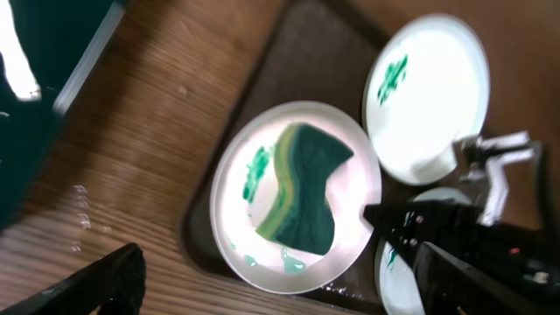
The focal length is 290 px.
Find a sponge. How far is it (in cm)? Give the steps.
Location: (296, 226)
Edge pixels: (291, 248), (319, 129)
Size in the image = sqrt((319 - 291)^2 + (248 - 129)^2) = 122 px
Actual size: about 10.8 cm
Depth = focal length * actual size / size in the image = 290 * 10.8 / 122 = 25.7 cm
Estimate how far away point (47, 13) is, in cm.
19.6
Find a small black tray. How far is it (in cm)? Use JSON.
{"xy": [327, 42], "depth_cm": 29.2}
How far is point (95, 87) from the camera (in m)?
0.214
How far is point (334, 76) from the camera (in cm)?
29.9
